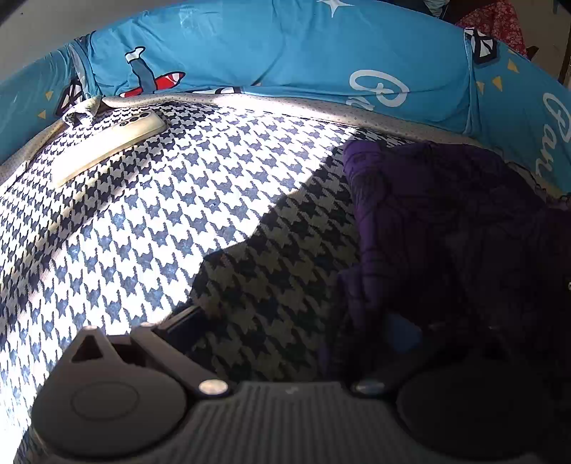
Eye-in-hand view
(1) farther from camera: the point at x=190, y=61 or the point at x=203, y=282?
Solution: point at x=190, y=61
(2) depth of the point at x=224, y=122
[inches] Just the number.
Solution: 11.1
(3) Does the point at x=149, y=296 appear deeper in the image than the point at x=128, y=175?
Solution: No.
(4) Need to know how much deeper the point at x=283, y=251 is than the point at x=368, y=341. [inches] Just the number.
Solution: 1.9
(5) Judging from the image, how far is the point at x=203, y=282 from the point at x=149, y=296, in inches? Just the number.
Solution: 1.6
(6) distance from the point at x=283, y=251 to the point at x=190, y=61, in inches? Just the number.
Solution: 13.7
